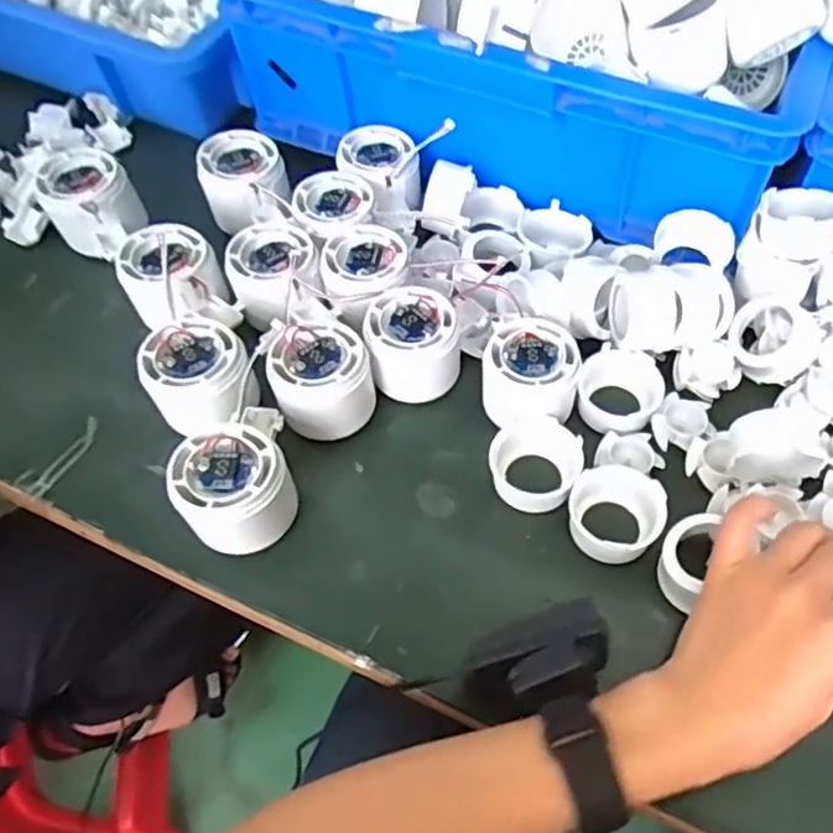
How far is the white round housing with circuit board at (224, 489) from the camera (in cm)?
39.3
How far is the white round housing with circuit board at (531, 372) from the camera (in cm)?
43.8
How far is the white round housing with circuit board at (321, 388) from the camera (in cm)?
43.1
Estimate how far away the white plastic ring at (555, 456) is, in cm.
42.2
